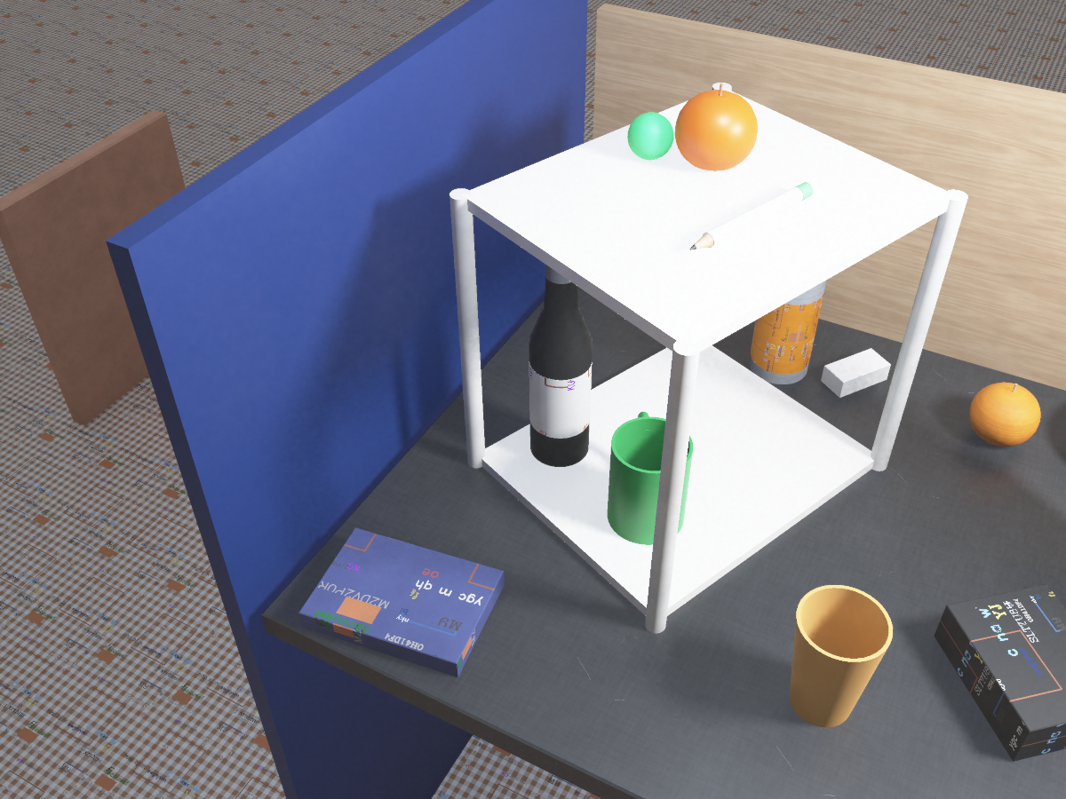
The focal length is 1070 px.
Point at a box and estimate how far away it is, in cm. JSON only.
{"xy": [404, 601], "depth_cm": 93.5}
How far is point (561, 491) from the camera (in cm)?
104.6
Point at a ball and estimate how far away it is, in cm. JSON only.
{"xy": [650, 136], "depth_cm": 89.7}
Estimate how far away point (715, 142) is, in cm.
86.9
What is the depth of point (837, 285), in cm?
126.5
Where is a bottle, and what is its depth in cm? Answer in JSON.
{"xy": [560, 376], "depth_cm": 99.2}
